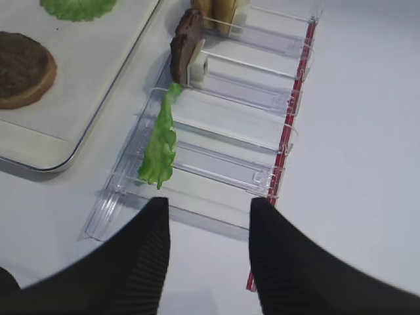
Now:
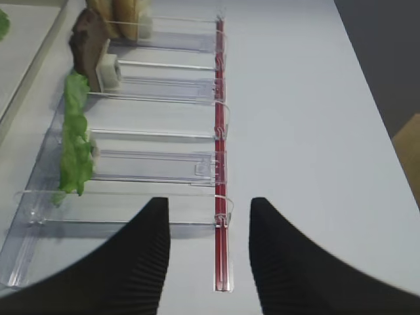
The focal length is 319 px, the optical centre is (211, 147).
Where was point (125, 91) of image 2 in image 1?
[207, 87]
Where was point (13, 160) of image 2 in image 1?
[108, 132]
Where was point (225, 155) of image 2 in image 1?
[282, 172]
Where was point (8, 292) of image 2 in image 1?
[92, 242]
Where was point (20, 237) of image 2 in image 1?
[106, 200]
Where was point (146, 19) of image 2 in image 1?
[240, 17]
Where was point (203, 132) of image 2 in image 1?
[269, 142]
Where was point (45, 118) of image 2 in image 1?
[138, 100]
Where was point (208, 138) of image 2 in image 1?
[271, 149]
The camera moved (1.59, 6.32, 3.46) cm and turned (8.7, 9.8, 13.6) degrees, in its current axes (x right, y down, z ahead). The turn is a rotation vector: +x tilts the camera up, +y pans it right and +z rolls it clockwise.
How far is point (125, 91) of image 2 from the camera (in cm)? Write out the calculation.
Same point in image 1: (207, 87)
Lens distortion: small
With the camera's turn undone = (207, 87) rotated by (-8.7, -9.8, -13.6) degrees = (144, 144)
Shift in y = 144 - 91 = 53 px
Pixels from centre = 144 - 147 = -3 px
Depth = (focal length * move down - pixels from centre * move ahead) / shift = (319 * 6.32 - (-3) * 3.46) / 53 = (2016.08 - (-10.38)) / 53 = 2026.46 / 53 = 38.2 cm
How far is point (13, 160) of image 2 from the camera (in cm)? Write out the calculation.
Same point in image 1: (108, 132)
Lens distortion: small
With the camera's turn undone = (108, 132) rotated by (-8.7, -9.8, -13.6) degrees = (48, 215)
Shift in y = 215 - 160 = 55 px
Pixels from centre = 215 - 147 = 68 px
Depth = (focal length * move down - pixels from centre * move ahead) / shift = (319 * 6.32 - 68 * 3.46) / 55 = (2016.08 - 235.28) / 55 = 1780.8 / 55 = 32.4 cm
